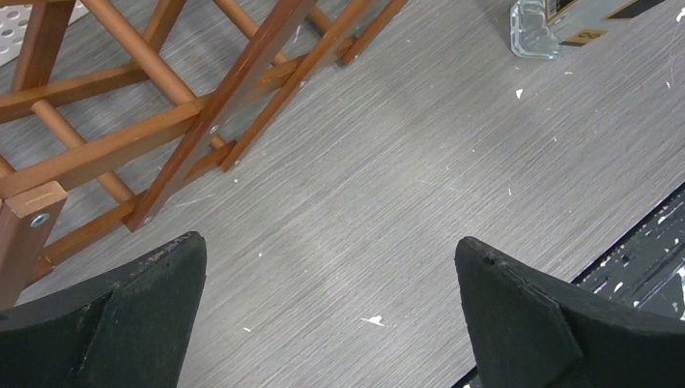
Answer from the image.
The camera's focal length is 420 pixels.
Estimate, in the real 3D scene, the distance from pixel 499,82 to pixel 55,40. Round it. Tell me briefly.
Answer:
That's roughly 39 cm.
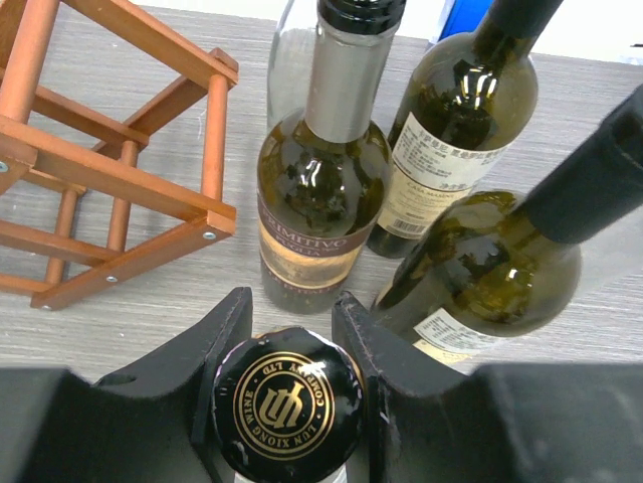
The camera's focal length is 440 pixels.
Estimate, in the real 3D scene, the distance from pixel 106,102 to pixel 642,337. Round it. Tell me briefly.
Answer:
That's roughly 58 cm.
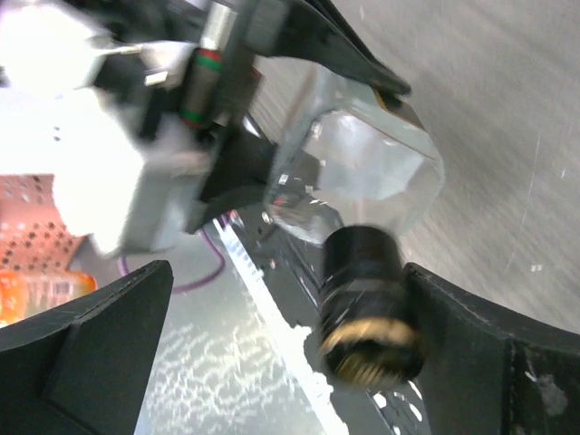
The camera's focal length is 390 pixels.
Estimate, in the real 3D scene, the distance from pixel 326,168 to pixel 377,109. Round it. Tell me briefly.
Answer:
That's roughly 3 cm.
